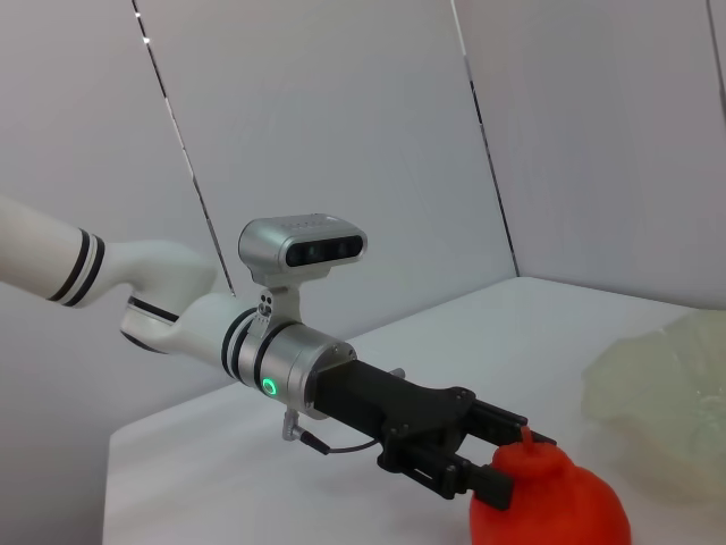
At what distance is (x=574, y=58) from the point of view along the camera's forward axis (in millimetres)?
778

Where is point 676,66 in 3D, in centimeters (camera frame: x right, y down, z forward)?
(28.7, -19.5, 65.2)

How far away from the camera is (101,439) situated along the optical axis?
87.6cm

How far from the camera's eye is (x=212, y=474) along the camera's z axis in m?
0.646

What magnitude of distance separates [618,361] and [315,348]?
0.224 m

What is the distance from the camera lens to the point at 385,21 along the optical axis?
3.081 feet

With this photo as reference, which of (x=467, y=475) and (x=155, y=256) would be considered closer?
(x=467, y=475)

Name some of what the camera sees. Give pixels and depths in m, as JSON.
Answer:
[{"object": "orange", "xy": [551, 502], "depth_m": 0.364}]

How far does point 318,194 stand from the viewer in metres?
0.937

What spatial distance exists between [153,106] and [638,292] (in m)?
0.630

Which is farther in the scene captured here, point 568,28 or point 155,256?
point 568,28

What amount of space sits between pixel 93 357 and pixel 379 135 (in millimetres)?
473

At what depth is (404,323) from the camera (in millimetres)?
940

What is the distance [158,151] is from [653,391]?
2.129 ft

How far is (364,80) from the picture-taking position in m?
0.939

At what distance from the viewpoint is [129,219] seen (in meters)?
0.872

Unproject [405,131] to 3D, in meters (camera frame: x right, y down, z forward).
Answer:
(0.049, -0.200, 0.963)

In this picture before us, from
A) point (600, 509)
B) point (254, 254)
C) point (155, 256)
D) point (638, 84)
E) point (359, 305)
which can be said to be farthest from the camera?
point (359, 305)
